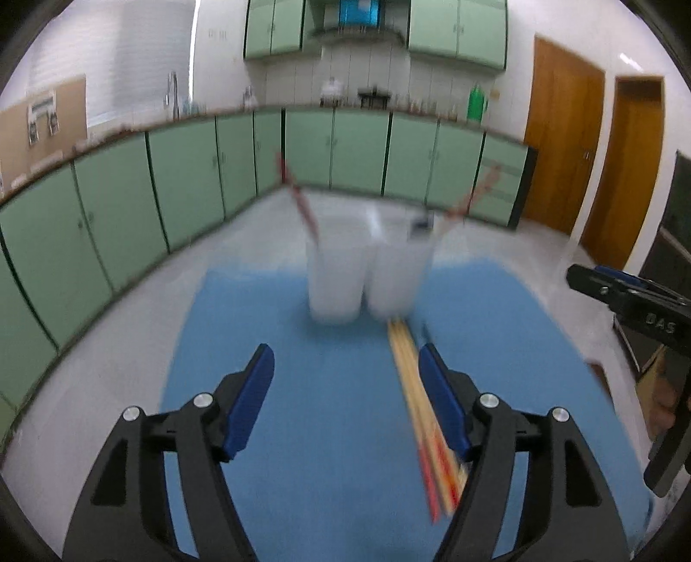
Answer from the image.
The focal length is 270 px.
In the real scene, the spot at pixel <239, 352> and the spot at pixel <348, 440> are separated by 15.9 cm, point to point.
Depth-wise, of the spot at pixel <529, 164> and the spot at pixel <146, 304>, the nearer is the spot at pixel <146, 304>.
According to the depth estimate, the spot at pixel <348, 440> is 21.3 cm from the camera.
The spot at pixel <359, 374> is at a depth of 27.4 cm.
